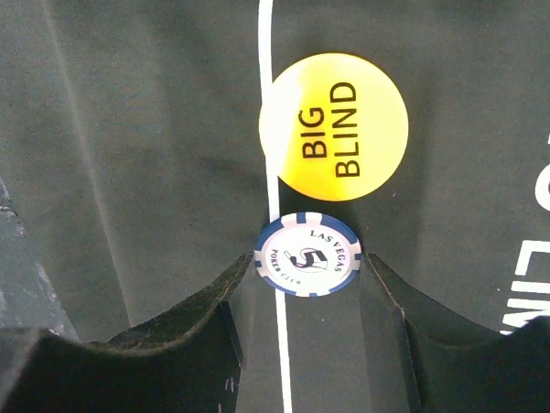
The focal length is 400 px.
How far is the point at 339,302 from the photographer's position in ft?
0.550

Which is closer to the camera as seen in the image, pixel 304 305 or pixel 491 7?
pixel 491 7

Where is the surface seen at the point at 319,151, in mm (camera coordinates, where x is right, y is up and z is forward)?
(16, 19, 139)

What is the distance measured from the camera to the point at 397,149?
0.434ft

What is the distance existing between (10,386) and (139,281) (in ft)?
0.513

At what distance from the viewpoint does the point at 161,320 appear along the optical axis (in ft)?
0.296

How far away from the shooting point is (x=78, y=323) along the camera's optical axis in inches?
8.35

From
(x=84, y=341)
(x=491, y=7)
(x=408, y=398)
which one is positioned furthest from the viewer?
(x=84, y=341)

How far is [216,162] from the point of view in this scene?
153 millimetres

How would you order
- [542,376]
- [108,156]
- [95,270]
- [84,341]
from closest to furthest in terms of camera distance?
[542,376], [108,156], [95,270], [84,341]

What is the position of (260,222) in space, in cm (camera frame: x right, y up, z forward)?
(-0.5, -0.7, 16.0)

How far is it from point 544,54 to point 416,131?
43 millimetres

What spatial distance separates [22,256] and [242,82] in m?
0.143

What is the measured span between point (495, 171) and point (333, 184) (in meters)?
0.056

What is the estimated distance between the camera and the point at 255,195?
0.508 ft

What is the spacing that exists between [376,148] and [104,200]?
114mm

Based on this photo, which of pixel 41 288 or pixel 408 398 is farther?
pixel 41 288

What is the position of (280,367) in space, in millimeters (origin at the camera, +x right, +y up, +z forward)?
(3, -79, 193)

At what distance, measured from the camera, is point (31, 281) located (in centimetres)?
20.8

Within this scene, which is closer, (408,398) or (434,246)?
(408,398)

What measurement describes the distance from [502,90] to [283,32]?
72mm

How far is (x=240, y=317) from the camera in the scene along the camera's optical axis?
126 mm

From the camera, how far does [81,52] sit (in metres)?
0.147
